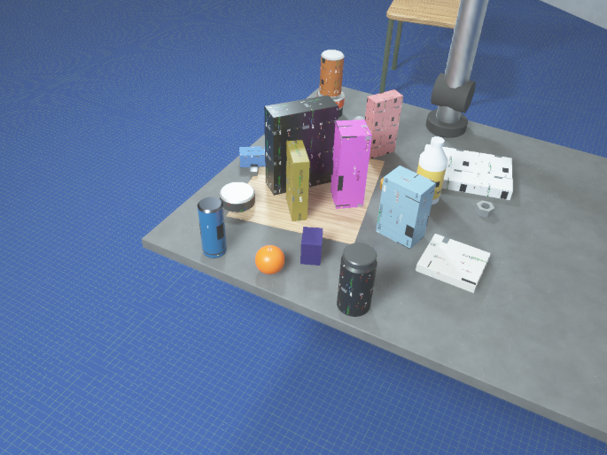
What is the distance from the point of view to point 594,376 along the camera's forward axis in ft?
3.42

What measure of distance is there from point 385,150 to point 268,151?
0.37m

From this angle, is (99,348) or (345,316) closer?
(345,316)

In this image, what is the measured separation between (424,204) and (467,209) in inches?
9.04

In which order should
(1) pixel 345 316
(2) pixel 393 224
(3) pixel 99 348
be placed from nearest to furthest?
(1) pixel 345 316, (2) pixel 393 224, (3) pixel 99 348

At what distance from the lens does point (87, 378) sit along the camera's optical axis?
1.72 metres

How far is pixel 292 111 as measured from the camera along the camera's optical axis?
1319mm

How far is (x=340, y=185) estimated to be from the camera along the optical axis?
1.36 metres

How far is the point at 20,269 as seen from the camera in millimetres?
2062

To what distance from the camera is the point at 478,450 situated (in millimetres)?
1572

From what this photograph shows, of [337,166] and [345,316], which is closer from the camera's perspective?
[345,316]

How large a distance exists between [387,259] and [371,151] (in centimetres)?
40.4

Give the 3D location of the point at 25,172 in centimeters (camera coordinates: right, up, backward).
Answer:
(-120.5, 24.0, -251.7)

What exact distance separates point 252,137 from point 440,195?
1.50 meters

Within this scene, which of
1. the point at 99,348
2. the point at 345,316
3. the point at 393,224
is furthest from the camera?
the point at 99,348

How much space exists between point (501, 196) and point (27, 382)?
4.737ft

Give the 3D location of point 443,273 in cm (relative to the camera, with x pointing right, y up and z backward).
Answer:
(29.8, -9.9, -121.0)

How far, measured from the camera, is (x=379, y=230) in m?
1.33

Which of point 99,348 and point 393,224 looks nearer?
point 393,224

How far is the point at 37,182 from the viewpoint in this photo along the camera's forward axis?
246.1cm

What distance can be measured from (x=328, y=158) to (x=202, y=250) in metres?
0.40

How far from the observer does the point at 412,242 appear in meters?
1.29

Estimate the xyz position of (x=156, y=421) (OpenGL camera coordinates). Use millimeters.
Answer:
(-413, -547, -1615)
